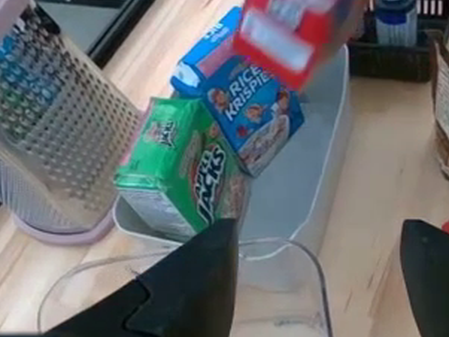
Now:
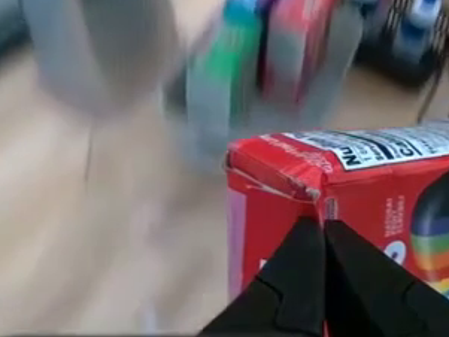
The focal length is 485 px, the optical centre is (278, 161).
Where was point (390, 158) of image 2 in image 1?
moved
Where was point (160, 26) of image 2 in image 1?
[117, 123]
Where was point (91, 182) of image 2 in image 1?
hidden
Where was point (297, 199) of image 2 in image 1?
moved
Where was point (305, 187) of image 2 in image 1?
moved
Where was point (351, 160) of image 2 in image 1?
moved
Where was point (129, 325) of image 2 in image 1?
out of view
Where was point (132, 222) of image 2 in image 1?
out of view
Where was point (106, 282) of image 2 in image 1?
out of view
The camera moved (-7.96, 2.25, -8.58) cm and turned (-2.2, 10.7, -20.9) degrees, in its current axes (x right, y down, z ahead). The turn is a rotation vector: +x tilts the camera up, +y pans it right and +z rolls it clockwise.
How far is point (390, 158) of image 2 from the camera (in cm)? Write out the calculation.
Match in image 1: it moved, so can't triangulate
Estimated depth: about 11.9 cm
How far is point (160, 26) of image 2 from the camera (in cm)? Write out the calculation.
Match in image 1: (117, 123)
Lens distortion: small
Corrected for the turn = (117, 123) rotated by (2.2, -10.7, 20.9) degrees = (40, 24)
Shift in x = 40 - 160 = -120 px
Pixels from centre = 40 - 278 = -238 px
Depth = (focal length * move right - pixels from centre * move ahead) / shift = (485 * (-7.96) - (-238) * (-8.58)) / (-120) = (-3860.6 - 2042.04) / (-120) = -5902.64 / (-120) = 49.2 cm
